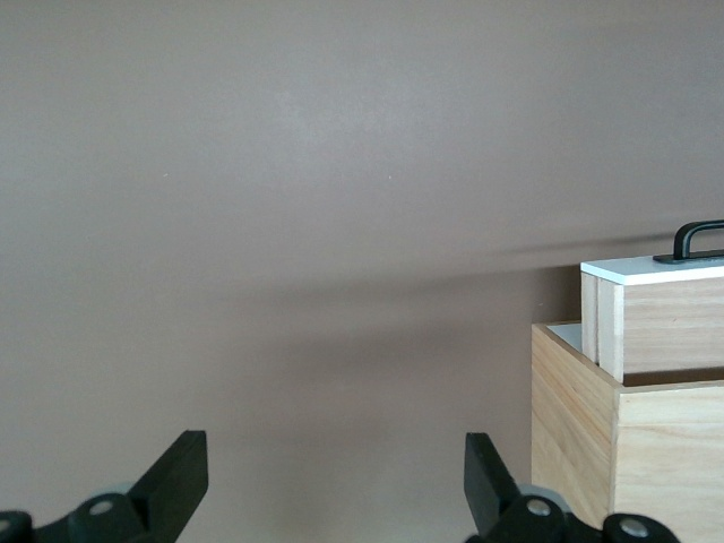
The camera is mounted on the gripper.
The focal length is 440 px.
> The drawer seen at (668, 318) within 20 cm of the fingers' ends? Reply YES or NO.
NO
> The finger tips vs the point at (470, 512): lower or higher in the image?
higher
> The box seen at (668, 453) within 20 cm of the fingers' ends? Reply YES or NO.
NO
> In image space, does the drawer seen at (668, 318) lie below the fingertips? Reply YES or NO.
NO
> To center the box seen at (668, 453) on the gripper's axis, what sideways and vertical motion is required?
right by 28.5 cm, down by 11.9 cm
